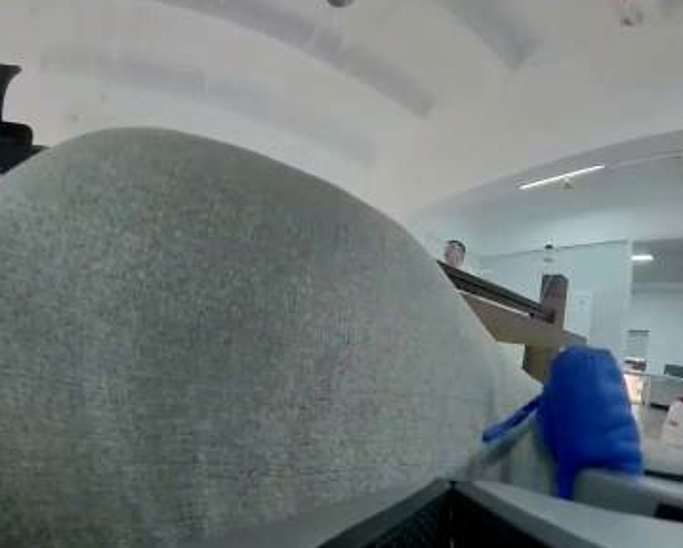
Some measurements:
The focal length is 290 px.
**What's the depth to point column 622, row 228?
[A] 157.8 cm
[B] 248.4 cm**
[B] 248.4 cm

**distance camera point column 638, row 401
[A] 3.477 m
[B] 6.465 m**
[A] 3.477 m

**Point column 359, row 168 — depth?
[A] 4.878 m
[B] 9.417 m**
[A] 4.878 m

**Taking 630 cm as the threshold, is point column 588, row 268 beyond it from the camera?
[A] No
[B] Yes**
[A] No

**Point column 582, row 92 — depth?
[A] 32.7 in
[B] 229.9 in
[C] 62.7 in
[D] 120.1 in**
[C] 62.7 in

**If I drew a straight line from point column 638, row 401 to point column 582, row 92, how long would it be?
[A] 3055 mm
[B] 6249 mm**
[B] 6249 mm

